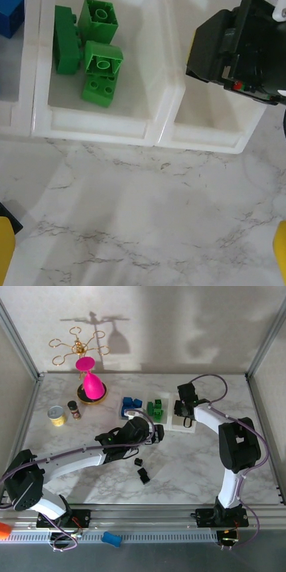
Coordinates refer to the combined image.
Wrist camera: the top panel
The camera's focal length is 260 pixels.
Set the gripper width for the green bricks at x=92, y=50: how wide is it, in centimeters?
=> approximately 3.6 centimeters
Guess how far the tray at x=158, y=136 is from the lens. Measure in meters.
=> approximately 0.267 meters
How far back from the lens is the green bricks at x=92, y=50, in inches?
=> approximately 9.7 inches
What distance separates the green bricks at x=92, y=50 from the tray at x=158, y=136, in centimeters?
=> approximately 10.5 centimeters
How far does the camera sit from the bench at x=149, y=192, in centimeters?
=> approximately 28.4 centimeters
